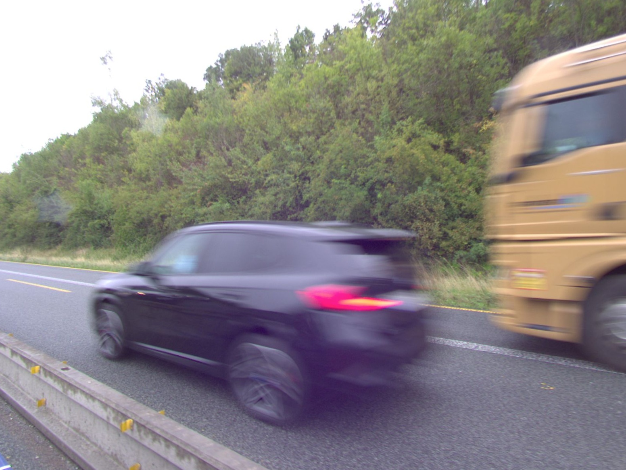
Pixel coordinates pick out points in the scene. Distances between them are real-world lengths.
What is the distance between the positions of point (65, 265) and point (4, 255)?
17061 mm

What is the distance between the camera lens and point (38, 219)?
105 ft

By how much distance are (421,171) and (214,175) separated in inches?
389

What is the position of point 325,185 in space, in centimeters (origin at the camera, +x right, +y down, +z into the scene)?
(43, -169, 1416)

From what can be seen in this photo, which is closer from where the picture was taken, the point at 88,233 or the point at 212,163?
the point at 212,163

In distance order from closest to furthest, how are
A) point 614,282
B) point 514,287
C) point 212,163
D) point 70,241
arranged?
1. point 614,282
2. point 514,287
3. point 212,163
4. point 70,241

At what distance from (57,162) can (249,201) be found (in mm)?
40481

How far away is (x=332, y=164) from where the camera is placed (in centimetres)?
1403

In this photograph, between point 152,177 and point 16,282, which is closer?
point 16,282

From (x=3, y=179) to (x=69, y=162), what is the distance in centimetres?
2111

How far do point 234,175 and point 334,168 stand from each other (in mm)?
7164

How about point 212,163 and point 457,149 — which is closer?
point 457,149

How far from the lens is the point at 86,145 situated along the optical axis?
38551mm

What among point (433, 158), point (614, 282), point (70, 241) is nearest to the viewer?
point (614, 282)

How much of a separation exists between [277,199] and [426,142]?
636 centimetres

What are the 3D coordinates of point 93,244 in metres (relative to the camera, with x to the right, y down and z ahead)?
(-15.15, 0.63, 26.98)

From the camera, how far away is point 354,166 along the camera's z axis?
14144 millimetres

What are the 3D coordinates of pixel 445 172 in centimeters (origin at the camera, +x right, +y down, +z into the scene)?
(415, -191, 1286)

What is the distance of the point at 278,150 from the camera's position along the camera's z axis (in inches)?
692

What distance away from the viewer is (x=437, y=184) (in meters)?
13.0

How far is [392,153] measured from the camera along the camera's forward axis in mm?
12750

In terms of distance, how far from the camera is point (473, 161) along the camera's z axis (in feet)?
43.2

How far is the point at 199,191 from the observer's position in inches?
757
